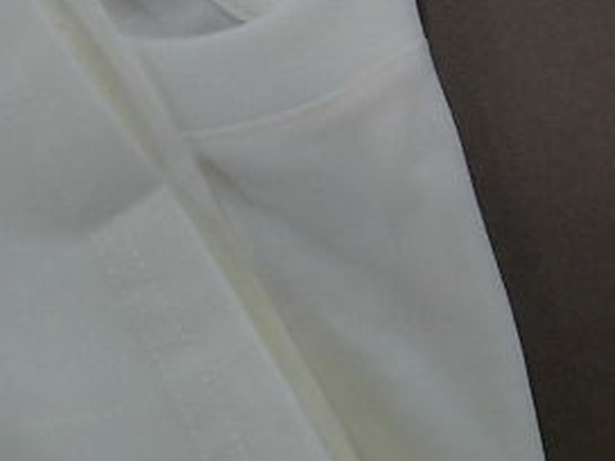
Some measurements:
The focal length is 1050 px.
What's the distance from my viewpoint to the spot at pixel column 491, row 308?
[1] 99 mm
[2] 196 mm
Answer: 2
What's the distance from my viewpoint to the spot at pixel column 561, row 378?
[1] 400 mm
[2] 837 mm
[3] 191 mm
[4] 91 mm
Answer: 3
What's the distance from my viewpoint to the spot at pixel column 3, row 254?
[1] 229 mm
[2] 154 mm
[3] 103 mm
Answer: 1
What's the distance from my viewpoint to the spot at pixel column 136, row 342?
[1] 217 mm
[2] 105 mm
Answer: 1
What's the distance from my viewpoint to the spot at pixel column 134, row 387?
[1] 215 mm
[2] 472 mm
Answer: 1
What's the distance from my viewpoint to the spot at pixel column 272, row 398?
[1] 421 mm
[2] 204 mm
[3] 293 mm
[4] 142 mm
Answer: 2
